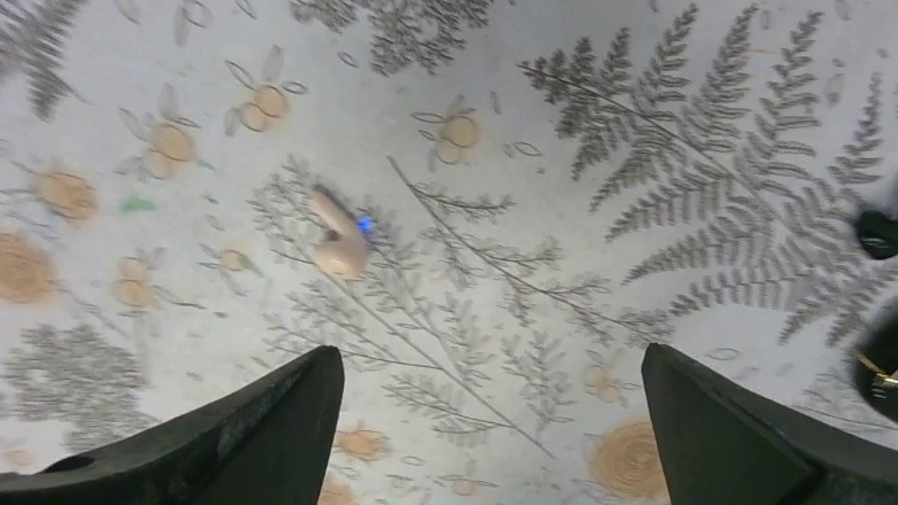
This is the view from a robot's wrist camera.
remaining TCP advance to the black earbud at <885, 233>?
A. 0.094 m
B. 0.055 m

B

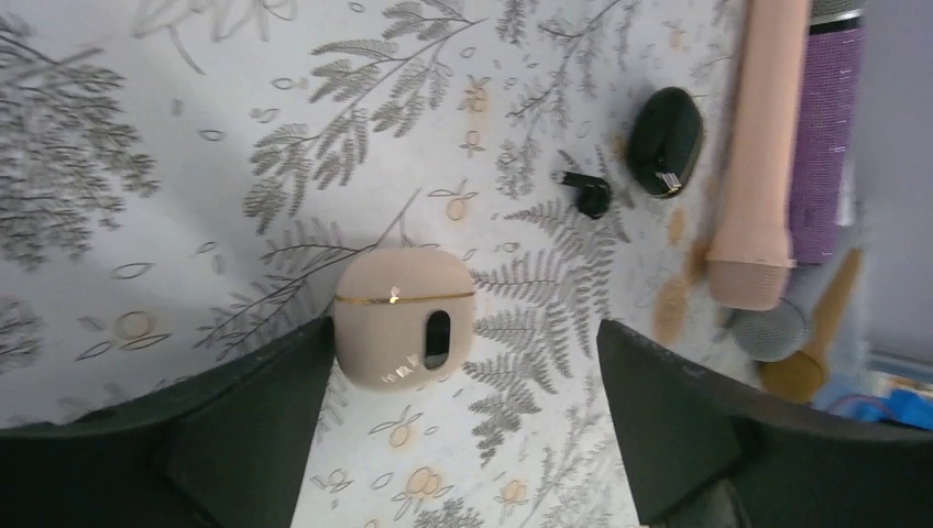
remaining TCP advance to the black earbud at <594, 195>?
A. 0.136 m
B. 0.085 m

B

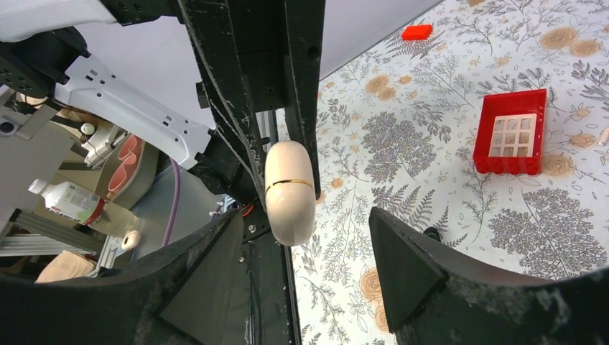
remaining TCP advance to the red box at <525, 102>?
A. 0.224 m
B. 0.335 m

A

